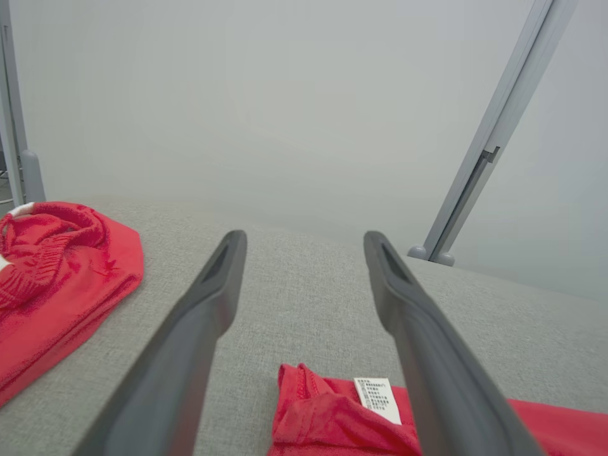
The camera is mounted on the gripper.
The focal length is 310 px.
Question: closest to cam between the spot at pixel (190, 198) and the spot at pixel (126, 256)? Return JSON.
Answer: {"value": "spot at pixel (126, 256)"}

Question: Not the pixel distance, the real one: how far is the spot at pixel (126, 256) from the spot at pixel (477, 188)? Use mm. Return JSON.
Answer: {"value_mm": 655}

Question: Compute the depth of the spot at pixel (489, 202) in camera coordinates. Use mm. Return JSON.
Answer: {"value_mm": 662}

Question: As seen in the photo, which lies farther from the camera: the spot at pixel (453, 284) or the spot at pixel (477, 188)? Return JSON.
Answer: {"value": "spot at pixel (477, 188)"}

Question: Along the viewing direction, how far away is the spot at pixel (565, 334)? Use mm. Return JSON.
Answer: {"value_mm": 333}

